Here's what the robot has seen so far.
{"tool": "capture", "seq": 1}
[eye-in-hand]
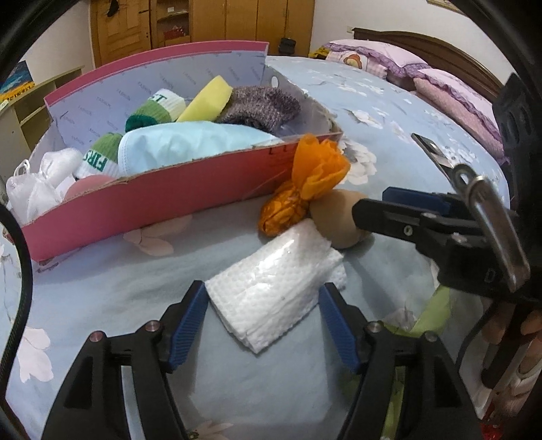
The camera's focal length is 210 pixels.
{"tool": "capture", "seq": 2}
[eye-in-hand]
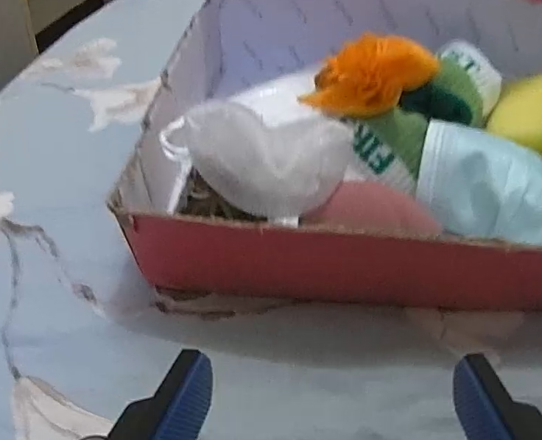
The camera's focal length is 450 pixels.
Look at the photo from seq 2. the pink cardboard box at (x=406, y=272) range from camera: 14.8 centimeters
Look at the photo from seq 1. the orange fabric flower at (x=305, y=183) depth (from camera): 10.2 centimeters
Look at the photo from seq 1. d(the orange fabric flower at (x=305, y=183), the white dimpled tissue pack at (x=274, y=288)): 5.6 centimeters
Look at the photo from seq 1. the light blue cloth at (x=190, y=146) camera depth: 13.0 centimeters
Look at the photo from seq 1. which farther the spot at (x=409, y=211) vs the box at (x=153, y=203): the box at (x=153, y=203)
